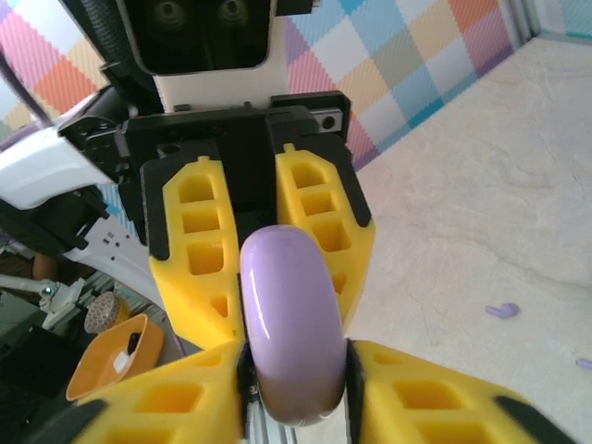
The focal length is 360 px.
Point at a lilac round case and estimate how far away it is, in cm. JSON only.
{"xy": [294, 332], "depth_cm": 7.2}
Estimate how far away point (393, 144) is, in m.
0.76
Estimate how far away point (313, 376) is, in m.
0.07
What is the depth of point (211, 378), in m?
0.07
